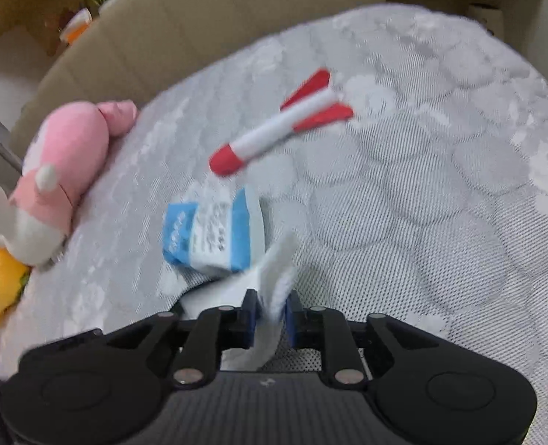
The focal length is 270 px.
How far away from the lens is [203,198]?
33.1 centimetres

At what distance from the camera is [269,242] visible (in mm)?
252

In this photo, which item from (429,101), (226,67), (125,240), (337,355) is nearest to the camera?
(337,355)

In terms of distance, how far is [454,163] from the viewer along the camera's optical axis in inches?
8.09

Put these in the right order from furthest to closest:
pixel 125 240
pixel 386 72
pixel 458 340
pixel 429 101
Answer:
1. pixel 125 240
2. pixel 386 72
3. pixel 429 101
4. pixel 458 340

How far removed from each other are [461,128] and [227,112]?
35.2 centimetres

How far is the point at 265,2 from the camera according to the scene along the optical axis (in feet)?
1.752

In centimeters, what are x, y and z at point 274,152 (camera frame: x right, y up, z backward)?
(0.0, 8.3, -31.8)

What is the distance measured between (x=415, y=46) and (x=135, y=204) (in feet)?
1.657

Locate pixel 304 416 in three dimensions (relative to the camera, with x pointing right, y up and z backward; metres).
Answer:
(0.006, -0.036, -0.042)

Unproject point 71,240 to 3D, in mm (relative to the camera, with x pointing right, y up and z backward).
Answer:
(-435, -34, -473)

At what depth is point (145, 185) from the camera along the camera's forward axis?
0.427 m

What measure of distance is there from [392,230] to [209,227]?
0.494ft

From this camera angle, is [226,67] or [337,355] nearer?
[337,355]

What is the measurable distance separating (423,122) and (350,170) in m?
0.100

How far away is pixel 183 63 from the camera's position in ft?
2.145

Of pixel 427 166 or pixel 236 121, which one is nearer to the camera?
pixel 427 166

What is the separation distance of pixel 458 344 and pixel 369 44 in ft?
1.484

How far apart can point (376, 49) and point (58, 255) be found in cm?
72.9

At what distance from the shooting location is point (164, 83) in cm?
69.6

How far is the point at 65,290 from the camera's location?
390 mm

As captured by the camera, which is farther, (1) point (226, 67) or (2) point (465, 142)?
(1) point (226, 67)

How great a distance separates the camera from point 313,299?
206 mm
